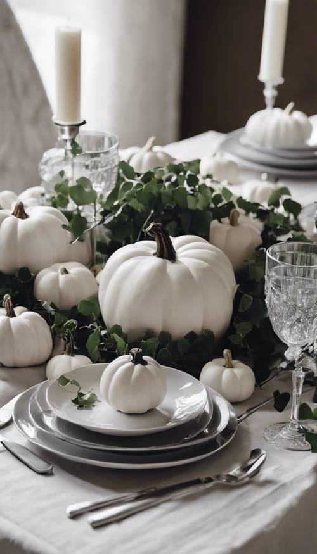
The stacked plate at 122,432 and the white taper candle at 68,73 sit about 0.8 meters from each other.
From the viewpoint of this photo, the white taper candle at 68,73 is 2.0 meters away.
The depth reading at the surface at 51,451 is 1.4 meters.
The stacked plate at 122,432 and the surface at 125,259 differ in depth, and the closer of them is the stacked plate at 122,432.
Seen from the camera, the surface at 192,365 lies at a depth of 1.6 meters.
